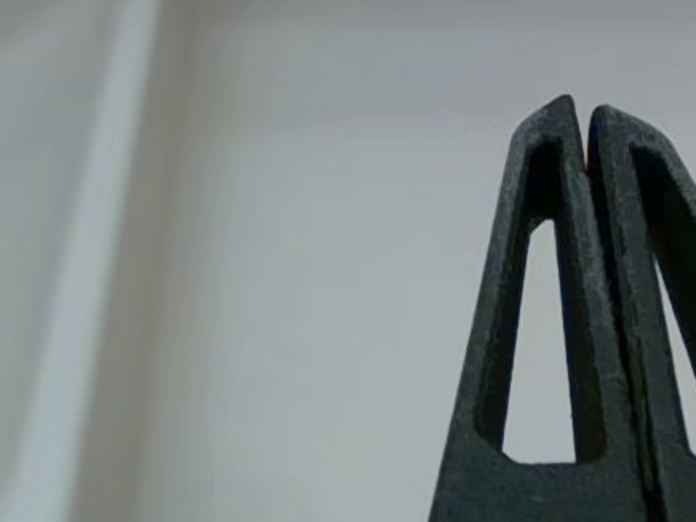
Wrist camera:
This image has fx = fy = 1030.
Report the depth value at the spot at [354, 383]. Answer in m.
That's 0.363 m.

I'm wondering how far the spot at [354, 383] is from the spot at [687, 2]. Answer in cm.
My estimate is 28.6 cm.

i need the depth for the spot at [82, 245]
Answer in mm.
Looks like 337 mm.

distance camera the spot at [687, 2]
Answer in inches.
20.0 in, roughly.

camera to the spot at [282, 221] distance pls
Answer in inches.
16.3 in or so.

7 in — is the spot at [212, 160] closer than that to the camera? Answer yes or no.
No

